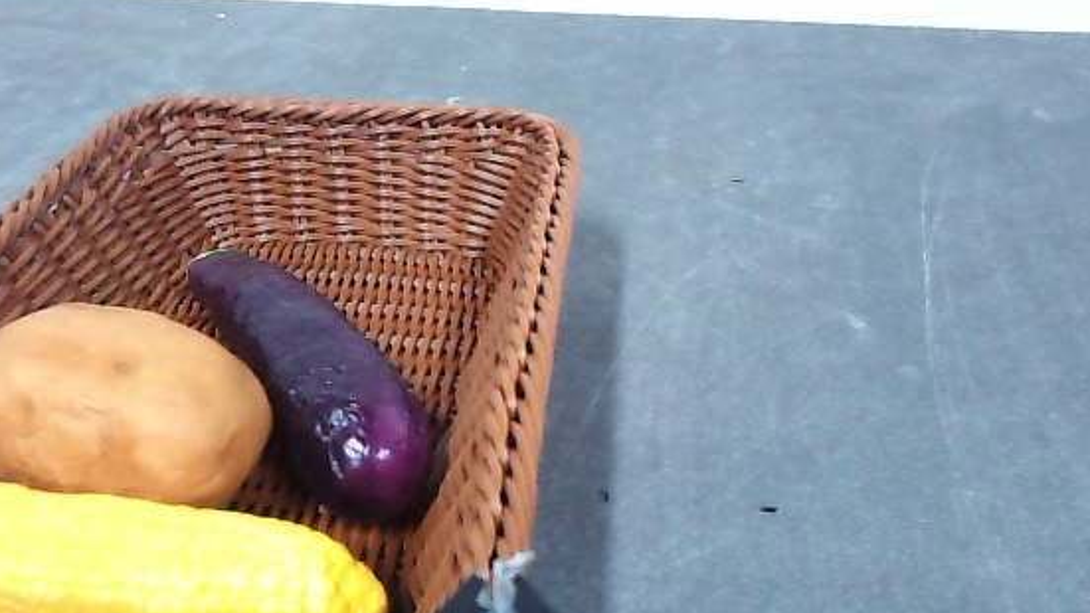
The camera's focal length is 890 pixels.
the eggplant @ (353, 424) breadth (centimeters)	3.6
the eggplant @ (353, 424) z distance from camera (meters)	0.245
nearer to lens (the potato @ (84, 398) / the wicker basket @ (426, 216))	potato
